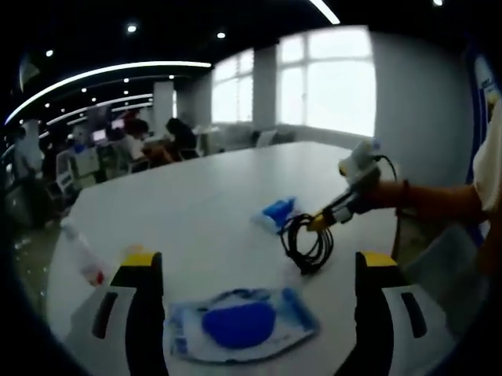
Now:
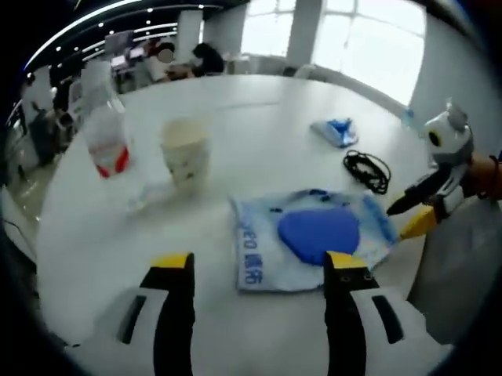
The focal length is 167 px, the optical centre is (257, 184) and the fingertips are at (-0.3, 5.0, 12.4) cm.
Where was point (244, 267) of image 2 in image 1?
[175, 344]
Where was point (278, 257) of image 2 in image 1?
[199, 341]
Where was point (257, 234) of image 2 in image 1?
[185, 326]
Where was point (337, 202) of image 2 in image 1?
[257, 297]
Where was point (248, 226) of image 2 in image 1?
[179, 321]
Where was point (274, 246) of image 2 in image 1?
[198, 334]
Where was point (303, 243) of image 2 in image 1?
[219, 333]
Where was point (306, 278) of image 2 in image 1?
[219, 355]
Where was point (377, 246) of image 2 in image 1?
[291, 332]
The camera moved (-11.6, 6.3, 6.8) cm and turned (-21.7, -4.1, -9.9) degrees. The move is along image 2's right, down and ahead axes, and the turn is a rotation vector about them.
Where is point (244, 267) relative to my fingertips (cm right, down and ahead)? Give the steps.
Same point in image 1: (175, 344)
Lens distortion: too large to triangulate
Depth by eye ≈ 12.6 cm
Right of the camera ≈ -1.1 cm
Down from the camera ≈ 6.9 cm
From the fingertips = (right, down, depth) - fingertips = (-1.1, 6.9, 12.6) - (-0.3, 5.0, 12.4) = (-0.8, 1.9, 0.2) cm
Between the fingers? no
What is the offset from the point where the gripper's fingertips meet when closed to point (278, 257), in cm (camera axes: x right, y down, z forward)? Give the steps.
Same point in image 1: (199, 341)
Lens distortion: too large to triangulate
Depth by eye ≈ 14.4 cm
Right of the camera ≈ 1.9 cm
Down from the camera ≈ 6.8 cm
From the fingertips = (right, down, depth) - fingertips = (1.9, 6.8, 14.4) - (-0.3, 5.0, 12.4) = (2.2, 1.8, 2.0) cm
Between the fingers? no
